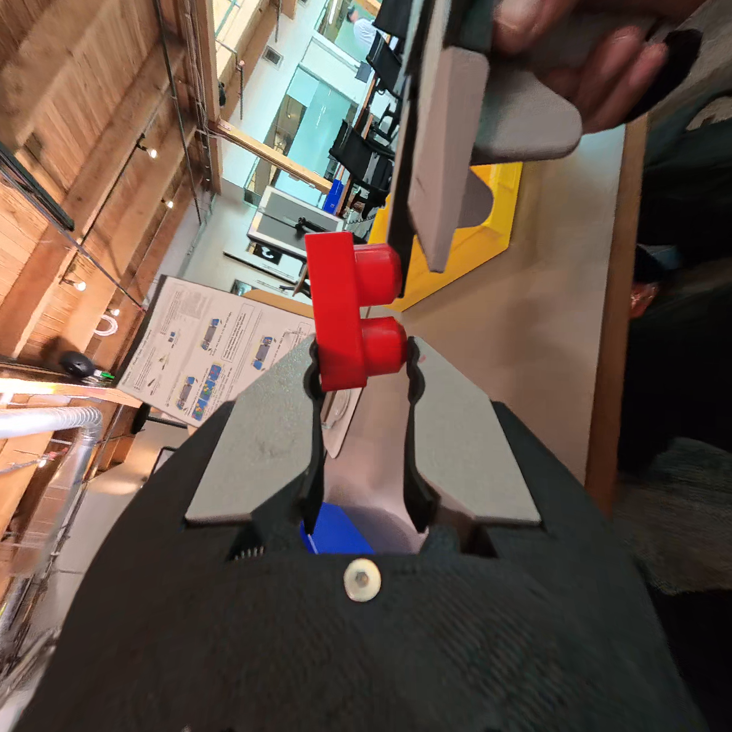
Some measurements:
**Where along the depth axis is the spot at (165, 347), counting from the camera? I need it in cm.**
68.8 cm

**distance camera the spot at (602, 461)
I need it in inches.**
8.6 in

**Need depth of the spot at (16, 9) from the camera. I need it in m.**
2.357 m

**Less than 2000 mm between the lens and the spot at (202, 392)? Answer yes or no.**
yes

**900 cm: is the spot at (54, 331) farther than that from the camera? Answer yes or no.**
no

